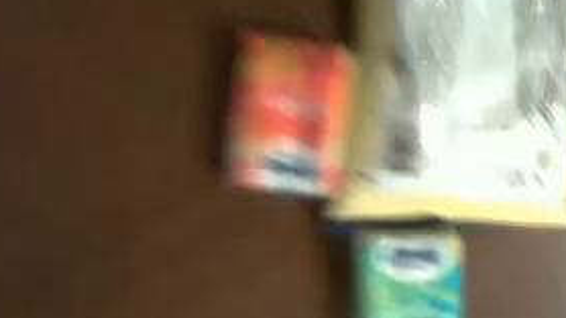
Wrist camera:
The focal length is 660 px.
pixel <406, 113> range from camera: 32.3 centimetres
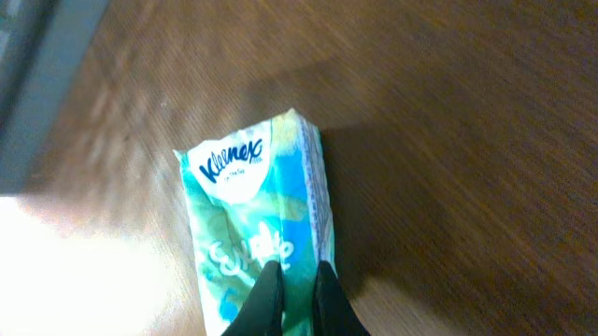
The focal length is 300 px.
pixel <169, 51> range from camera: 17.1 centimetres
